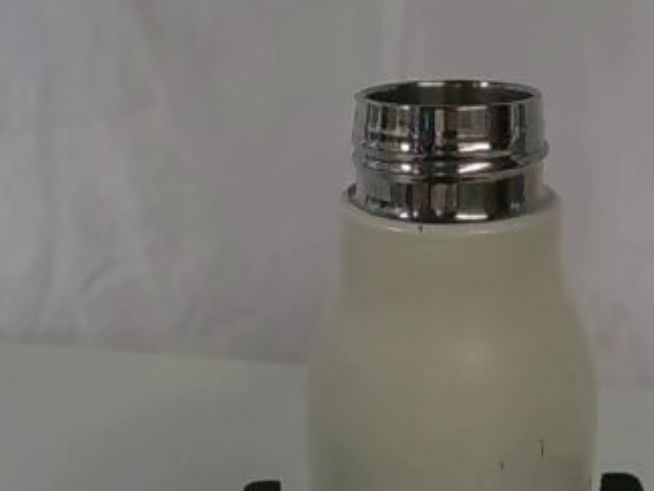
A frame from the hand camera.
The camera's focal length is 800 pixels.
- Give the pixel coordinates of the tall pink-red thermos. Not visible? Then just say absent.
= absent
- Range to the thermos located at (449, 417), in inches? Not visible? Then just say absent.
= 5.9
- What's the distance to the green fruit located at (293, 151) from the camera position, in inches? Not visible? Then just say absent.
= absent
